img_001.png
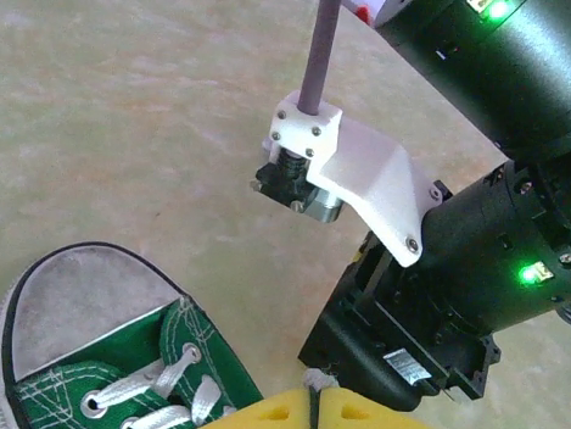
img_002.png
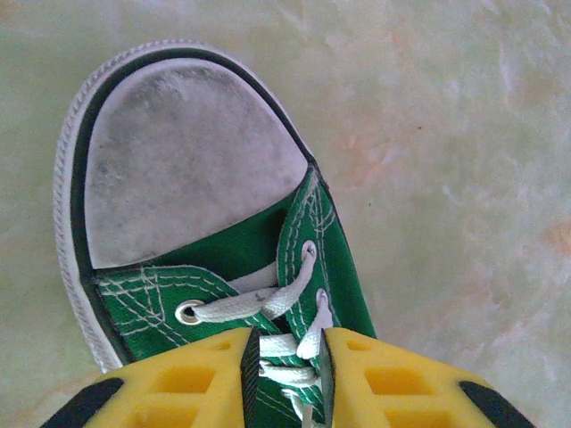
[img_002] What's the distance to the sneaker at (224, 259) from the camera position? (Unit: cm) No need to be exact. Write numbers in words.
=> ten centimetres
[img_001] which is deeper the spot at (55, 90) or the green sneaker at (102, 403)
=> the spot at (55, 90)
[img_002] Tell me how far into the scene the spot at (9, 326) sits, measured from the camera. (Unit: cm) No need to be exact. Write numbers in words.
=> eleven centimetres
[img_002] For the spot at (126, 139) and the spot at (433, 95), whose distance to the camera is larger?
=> the spot at (433, 95)
